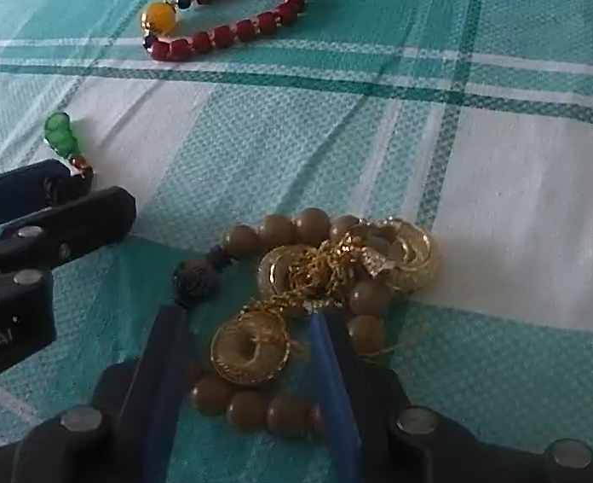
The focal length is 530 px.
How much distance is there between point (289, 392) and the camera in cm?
13.7

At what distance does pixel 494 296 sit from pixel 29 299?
12.2cm

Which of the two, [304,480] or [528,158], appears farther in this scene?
[528,158]

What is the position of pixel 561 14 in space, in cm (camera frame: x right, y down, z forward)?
(11.5, -9.2, 18.7)

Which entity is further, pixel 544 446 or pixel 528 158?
pixel 528 158

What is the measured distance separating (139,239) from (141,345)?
0.131ft

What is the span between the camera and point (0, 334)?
101 mm

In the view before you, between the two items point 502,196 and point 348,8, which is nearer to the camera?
point 502,196

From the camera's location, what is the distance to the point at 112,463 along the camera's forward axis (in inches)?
2.89

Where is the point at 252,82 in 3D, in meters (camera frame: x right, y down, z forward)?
(-0.017, -0.064, 0.205)

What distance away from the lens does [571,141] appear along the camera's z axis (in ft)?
0.52

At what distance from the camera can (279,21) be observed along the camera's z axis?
0.22 m

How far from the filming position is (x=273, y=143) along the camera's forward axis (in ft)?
0.61

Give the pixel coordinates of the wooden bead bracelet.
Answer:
(300, 299)

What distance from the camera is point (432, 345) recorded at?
14.0cm

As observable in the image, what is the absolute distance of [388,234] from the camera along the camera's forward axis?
0.15 meters

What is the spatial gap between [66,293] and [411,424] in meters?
0.14

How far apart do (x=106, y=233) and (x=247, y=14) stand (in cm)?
12.8
